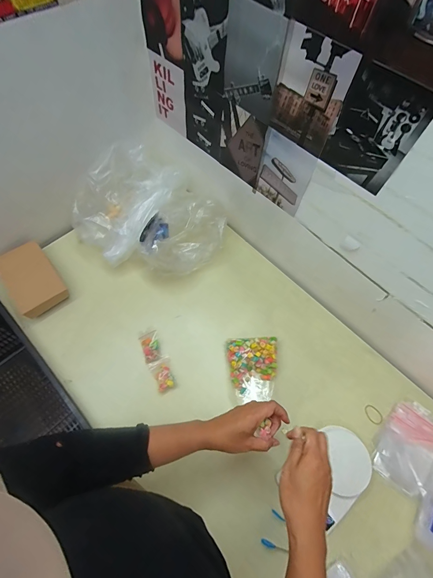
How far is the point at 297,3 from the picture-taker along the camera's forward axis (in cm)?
39.6

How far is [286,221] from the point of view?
26.93 inches

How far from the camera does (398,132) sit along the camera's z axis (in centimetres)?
40.4

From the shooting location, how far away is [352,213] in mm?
543

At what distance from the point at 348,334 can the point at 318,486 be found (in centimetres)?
43.4

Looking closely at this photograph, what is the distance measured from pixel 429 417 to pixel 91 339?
79.4 centimetres

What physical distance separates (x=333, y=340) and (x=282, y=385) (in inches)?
6.85

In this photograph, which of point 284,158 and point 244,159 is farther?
point 244,159

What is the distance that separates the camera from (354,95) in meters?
0.42

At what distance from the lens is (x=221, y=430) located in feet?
1.51

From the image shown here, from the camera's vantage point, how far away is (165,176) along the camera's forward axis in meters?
0.81

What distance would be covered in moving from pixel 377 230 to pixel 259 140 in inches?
11.43

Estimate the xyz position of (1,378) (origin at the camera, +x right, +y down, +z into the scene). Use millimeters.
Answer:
(-663, 275, 904)

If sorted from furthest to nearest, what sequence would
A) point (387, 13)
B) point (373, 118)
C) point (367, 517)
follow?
point (367, 517), point (373, 118), point (387, 13)

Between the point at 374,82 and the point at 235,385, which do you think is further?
the point at 235,385

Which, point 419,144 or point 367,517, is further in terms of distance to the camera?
point 367,517

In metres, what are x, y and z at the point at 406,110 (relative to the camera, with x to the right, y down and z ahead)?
(0.246, -0.231, 0.380)

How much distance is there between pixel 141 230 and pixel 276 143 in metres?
0.37

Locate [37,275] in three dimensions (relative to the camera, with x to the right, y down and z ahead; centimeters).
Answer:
(-41.0, -3.2, 67.4)

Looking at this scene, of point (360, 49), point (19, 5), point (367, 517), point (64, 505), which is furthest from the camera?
point (367, 517)

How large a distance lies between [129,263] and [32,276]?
0.22m

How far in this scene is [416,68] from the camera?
1.136 feet

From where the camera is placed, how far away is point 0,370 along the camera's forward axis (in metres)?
0.92
